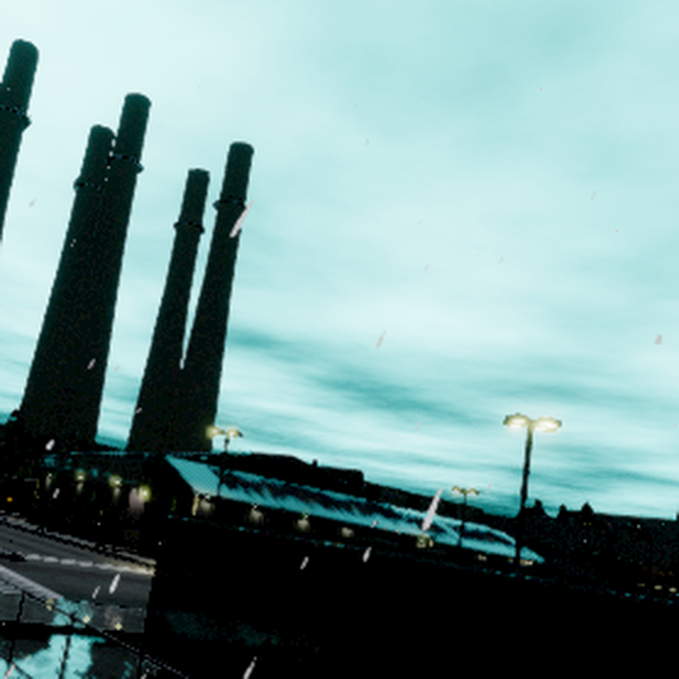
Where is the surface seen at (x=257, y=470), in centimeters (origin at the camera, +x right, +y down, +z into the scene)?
(-742, 1159, 6546)

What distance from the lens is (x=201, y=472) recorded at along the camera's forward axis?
59.8 metres

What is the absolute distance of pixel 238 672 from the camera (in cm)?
1188

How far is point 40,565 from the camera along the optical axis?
1521 inches

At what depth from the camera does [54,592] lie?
29.0 metres

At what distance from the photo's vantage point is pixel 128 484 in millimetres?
63759

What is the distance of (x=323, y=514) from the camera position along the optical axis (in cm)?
6253

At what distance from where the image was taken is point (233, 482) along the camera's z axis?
60757mm

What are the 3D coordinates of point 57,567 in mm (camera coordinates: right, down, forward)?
(-15207, 12458, 39089)

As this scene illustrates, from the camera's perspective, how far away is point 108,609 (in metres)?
25.2

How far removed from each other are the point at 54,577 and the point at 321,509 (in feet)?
104

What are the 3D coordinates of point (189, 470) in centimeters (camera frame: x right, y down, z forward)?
(-1205, 1059, 5907)

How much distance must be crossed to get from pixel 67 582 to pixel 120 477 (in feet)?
109

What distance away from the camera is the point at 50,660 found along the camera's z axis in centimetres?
1766
